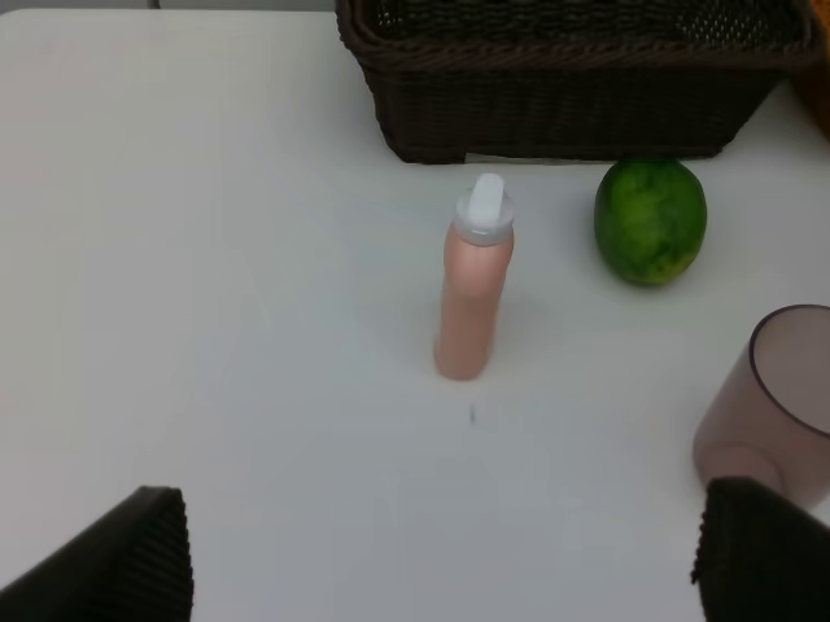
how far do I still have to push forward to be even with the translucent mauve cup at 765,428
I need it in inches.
Approximately 7.2 in.
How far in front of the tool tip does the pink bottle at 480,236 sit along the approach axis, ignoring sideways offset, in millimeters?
Approximately 234 mm.
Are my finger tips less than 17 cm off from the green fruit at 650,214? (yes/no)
No.
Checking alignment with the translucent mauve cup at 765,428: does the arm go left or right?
Right.
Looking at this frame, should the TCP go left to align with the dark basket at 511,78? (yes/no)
No.
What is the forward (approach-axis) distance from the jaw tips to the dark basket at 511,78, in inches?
Approximately 15.1 in.
